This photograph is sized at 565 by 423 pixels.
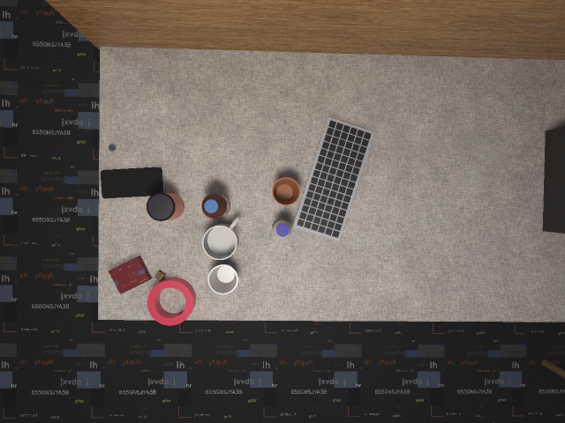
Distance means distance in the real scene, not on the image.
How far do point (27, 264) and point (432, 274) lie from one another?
1.54 m

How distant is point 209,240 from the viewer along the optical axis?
3.680ft

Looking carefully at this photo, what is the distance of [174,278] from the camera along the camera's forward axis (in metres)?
1.10

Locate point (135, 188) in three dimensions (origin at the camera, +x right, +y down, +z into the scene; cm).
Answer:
(-37.4, -6.0, 110.7)

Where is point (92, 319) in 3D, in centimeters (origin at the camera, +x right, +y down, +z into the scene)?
(-76.8, 43.7, 175.8)

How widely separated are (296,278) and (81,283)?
1.05m

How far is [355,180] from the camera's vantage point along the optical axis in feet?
3.67

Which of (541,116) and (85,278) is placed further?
(85,278)

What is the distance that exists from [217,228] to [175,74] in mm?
410

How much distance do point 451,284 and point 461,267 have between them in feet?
0.17

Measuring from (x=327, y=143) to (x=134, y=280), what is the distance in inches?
23.57

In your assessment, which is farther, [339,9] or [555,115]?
[555,115]

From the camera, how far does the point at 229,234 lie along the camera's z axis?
1.12 meters

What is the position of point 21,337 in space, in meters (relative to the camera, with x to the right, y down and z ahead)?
(-1.048, 0.509, 1.748)

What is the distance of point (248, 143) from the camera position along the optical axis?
1.12 meters

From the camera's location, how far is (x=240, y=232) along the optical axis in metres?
1.13

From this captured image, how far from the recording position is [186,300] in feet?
3.54

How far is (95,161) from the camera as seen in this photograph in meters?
1.75

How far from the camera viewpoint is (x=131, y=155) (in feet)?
3.65

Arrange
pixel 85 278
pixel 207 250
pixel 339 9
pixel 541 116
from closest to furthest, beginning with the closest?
pixel 339 9, pixel 207 250, pixel 541 116, pixel 85 278

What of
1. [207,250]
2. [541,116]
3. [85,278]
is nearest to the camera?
[207,250]

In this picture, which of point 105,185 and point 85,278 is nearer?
point 105,185

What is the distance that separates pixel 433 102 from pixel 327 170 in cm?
33.2
